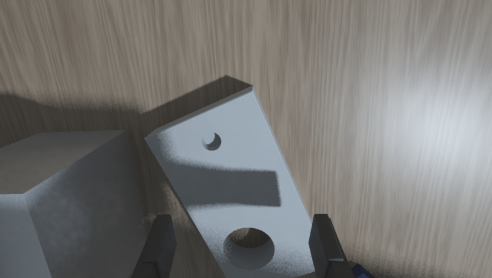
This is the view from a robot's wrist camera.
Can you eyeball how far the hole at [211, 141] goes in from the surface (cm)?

0.5

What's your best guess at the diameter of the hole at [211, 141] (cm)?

1.0

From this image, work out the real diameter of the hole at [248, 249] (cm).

2.9

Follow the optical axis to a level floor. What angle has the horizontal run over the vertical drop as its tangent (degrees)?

19

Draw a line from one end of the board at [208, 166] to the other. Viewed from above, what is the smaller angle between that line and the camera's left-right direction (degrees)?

66

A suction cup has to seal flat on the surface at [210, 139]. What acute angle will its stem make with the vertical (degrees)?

0

